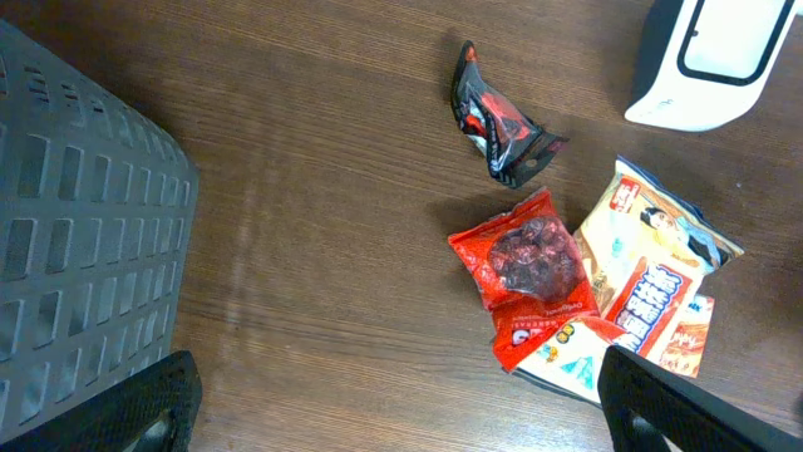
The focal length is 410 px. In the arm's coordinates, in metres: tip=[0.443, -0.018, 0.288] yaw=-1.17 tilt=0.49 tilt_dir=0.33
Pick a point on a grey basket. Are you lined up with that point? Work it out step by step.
Grey basket: at (98, 175)
Going straight down, the gripper lands at: (390, 271)
Error right in the image ≈ -0.160 m
Error up in the image ≈ 0.065 m
Image right, in the arm's axes = (cos(yaw), sin(yaw)) = (cos(-1.17), sin(-1.17)) = (0.390, -0.921)
Image up, in the arm's axes = (-sin(yaw), cos(yaw)) = (0.921, 0.390)
Move = error right × image right + error up × image up = -0.160 × (0.390, -0.921) + 0.065 × (0.921, 0.390) = (-0.003, 0.173) m
Target = tip + move = (0.443, -0.018) + (-0.003, 0.173) = (0.440, 0.155) m
Distance to move = √((-0.003)² + 0.173²) = 0.173 m
Lined up (within 0.02 m)? 0.173 ≥ 0.02, so no
